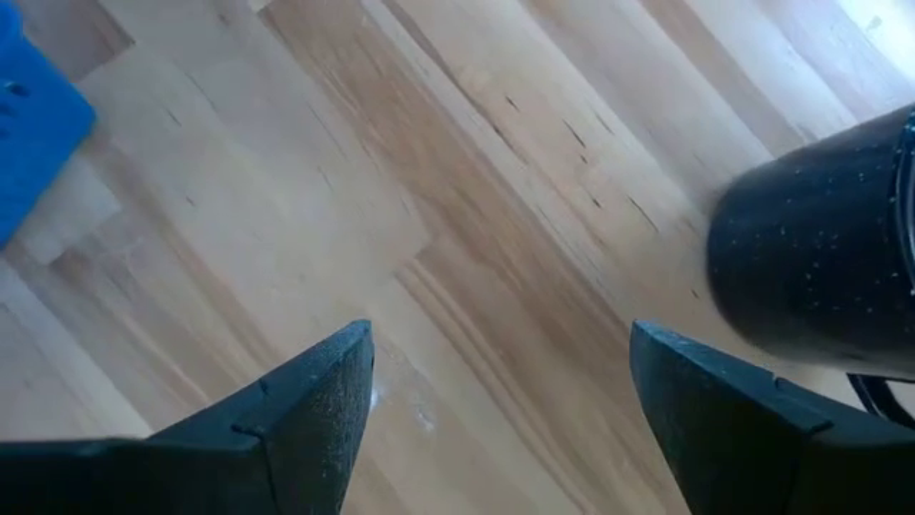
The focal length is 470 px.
measured fingertip distance to the blue bin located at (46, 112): 18 cm.
fingertip aim correction toward the black mug: Right 10 cm, then up 0 cm.
the black mug depth (from camera): 14 cm.
